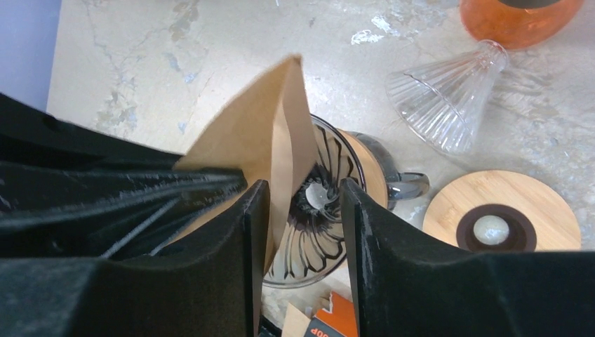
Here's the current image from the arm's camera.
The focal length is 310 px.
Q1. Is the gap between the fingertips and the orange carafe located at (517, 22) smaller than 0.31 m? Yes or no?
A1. yes

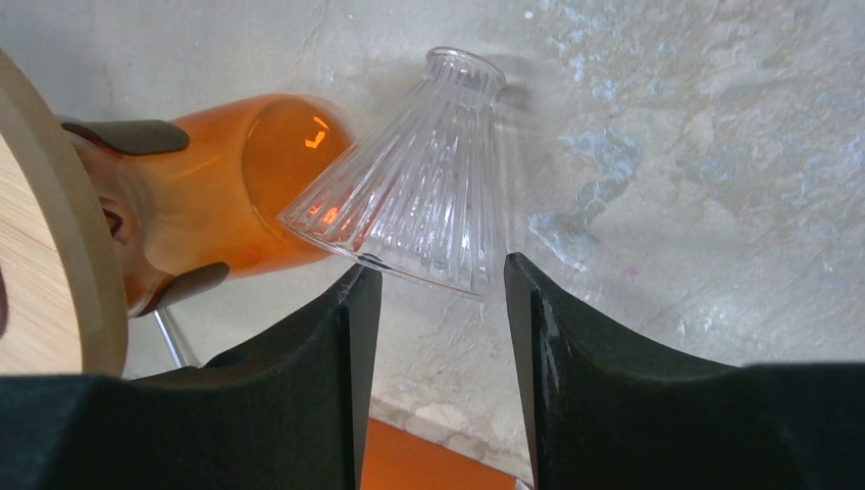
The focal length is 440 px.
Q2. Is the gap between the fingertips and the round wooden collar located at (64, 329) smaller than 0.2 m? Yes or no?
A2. yes

